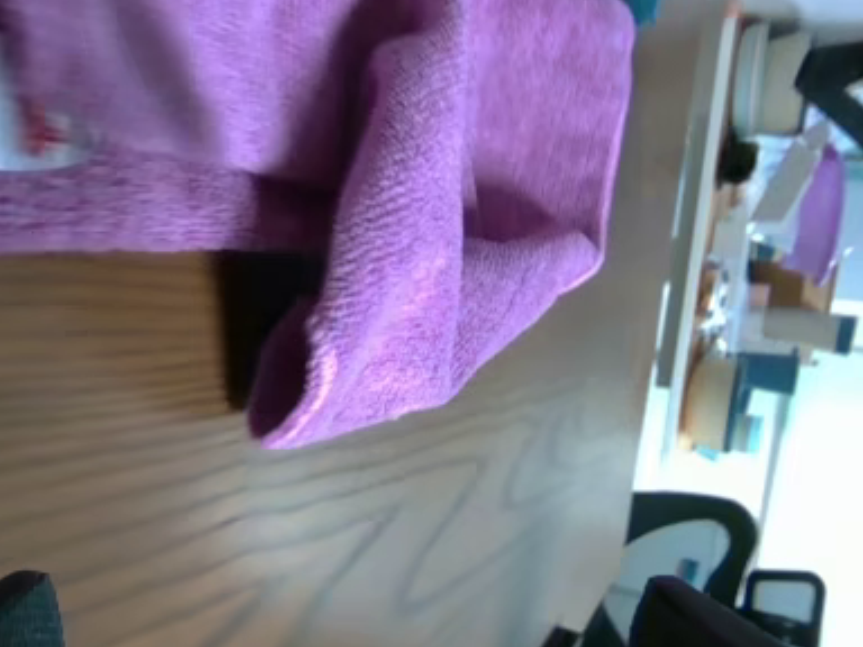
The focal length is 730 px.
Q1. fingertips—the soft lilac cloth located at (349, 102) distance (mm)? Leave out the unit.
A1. 128

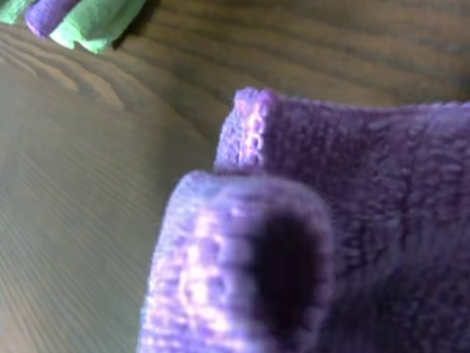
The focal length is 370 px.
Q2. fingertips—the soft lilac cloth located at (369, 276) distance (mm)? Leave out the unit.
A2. 39

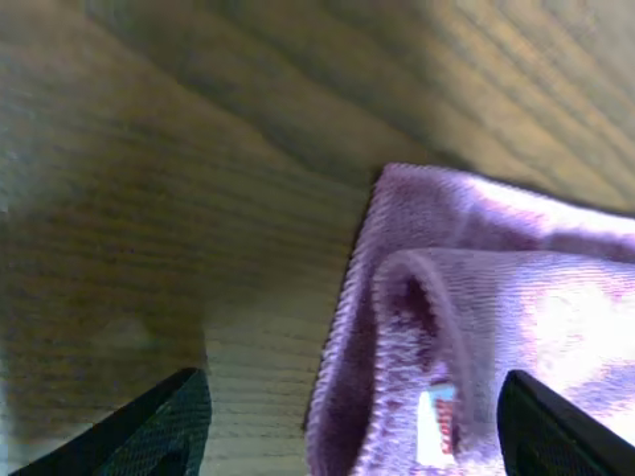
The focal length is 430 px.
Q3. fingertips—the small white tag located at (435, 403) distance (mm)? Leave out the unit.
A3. 32

